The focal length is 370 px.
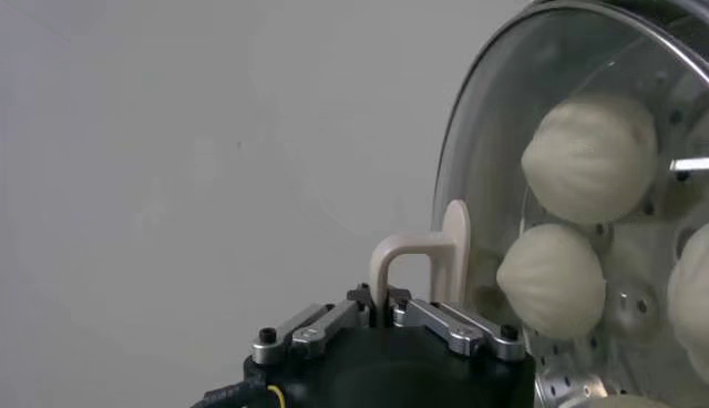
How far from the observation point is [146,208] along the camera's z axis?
487 millimetres

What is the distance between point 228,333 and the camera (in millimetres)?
494

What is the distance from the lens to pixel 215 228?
489 millimetres

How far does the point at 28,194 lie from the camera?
1.589ft

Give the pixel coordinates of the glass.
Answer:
(577, 65)

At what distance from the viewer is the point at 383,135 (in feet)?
1.603

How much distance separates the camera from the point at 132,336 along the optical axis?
493 mm

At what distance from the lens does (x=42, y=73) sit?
18.91 inches

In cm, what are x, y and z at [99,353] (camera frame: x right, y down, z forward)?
(-35.4, 19.9, 49.2)

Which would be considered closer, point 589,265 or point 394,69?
point 589,265

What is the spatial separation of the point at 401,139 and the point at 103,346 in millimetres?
494

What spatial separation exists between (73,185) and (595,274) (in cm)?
59.5

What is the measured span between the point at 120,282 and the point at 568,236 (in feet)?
1.747

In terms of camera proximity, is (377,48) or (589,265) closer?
(589,265)

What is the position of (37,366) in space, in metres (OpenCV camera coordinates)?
(-0.436, 0.216, 0.490)

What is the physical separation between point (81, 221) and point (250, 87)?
292 mm

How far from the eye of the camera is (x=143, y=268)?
19.27 inches

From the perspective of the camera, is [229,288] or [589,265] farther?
[229,288]
